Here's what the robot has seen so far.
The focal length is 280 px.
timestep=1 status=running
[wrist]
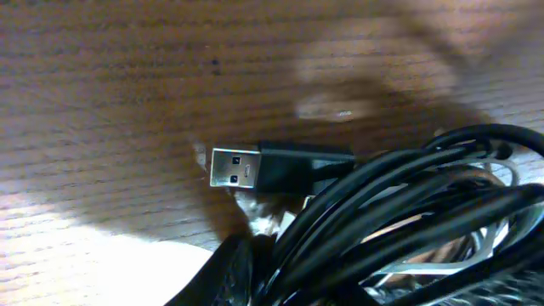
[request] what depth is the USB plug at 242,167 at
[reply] 0.077 meters.
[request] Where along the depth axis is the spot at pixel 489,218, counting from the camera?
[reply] 0.068 meters.
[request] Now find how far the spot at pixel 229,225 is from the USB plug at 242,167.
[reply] 0.025 meters.
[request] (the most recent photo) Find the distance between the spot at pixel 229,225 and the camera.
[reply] 0.091 meters.
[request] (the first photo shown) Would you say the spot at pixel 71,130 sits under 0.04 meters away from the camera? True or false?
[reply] False.
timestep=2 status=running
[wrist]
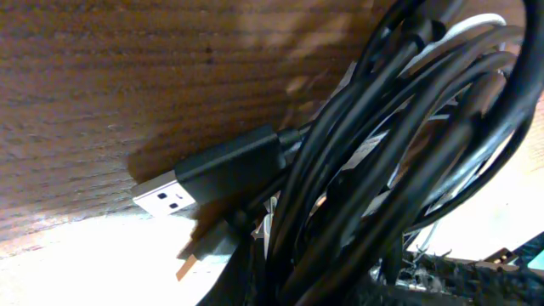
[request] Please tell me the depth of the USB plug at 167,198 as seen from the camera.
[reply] 0.075 meters.
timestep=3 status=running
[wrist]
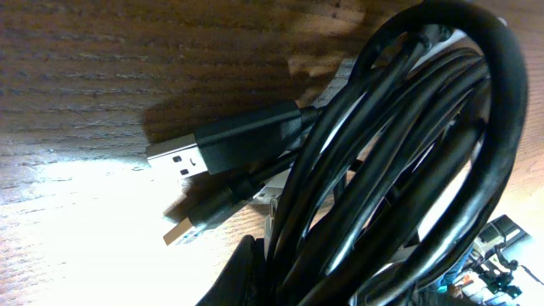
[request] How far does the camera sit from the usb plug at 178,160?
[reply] 0.070 meters.
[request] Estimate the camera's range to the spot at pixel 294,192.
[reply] 0.078 meters.
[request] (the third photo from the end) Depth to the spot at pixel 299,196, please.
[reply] 0.092 meters.
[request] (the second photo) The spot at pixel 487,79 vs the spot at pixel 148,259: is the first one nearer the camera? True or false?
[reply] True.
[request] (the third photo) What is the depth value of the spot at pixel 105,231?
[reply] 0.083 meters.
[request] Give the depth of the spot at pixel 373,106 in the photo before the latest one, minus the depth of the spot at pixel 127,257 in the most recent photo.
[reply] -0.025 meters.
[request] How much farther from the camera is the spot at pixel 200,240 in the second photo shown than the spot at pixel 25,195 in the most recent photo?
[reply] 0.032 meters.
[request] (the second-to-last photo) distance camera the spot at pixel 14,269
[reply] 0.069 meters.
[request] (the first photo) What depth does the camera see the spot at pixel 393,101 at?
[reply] 0.084 meters.
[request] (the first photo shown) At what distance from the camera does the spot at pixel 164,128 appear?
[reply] 0.068 meters.
